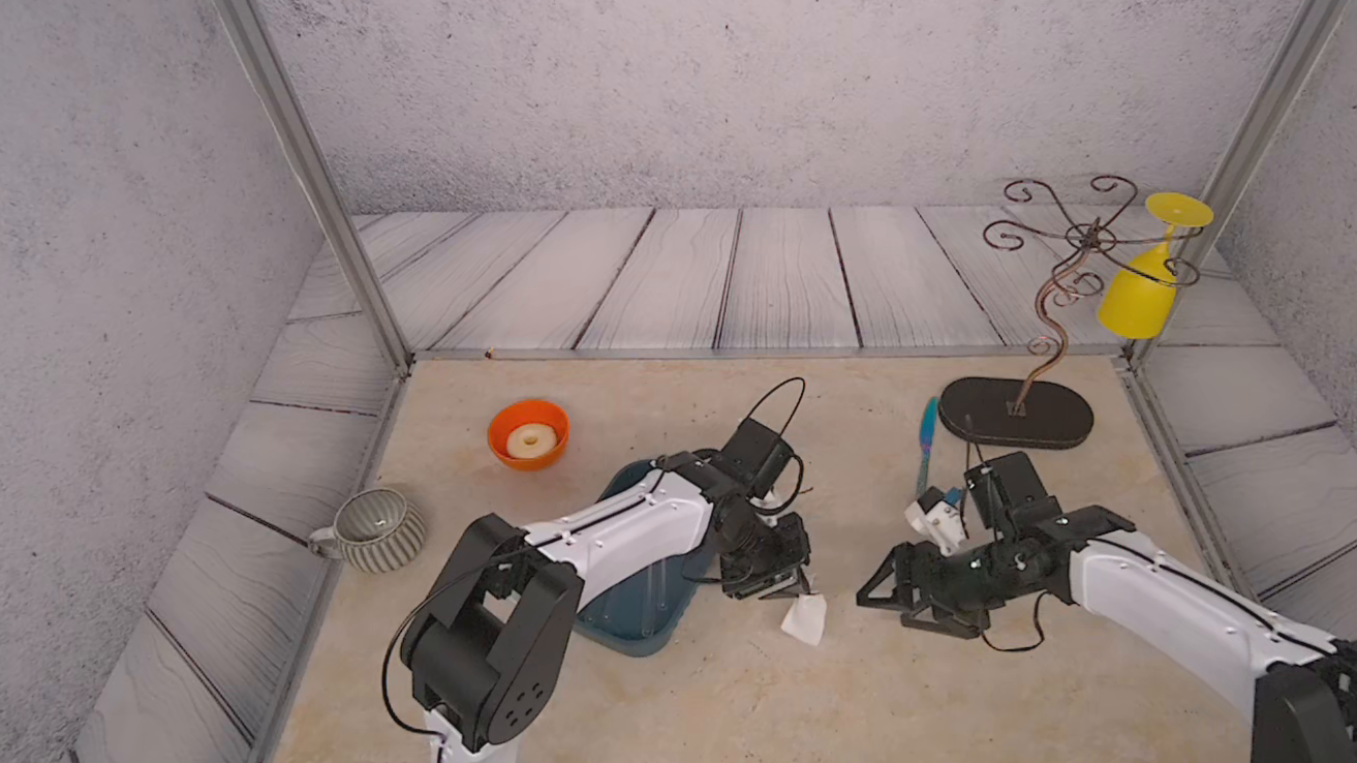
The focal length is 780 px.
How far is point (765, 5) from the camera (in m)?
0.881
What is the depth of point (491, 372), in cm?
123.2
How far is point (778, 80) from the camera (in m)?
0.946
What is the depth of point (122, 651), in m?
0.700
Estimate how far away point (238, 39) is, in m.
0.870
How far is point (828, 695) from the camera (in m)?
0.885
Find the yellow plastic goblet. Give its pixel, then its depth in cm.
(1138, 301), 98.8 cm
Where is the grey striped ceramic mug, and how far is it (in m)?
(360, 535), 1.008 m
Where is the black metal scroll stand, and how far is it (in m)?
(1035, 414), 1.129 m
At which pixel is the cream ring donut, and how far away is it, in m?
(525, 440), 1.076 m
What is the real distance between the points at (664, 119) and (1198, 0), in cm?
62.7
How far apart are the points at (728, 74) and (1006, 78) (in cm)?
33.6
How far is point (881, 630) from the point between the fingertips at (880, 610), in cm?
10.6
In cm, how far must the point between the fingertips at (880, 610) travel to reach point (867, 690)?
11.2
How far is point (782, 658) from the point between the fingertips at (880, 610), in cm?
14.0
